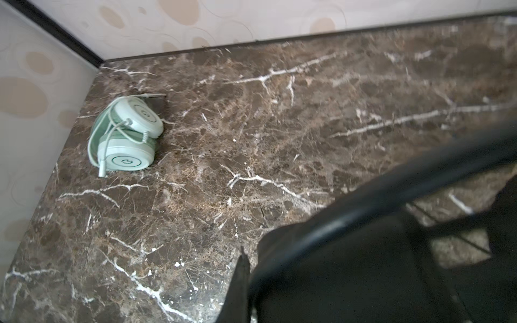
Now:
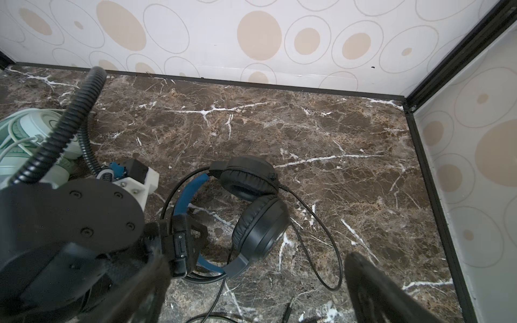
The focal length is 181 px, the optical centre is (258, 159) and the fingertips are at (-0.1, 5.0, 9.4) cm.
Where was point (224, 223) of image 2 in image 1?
[294, 196]
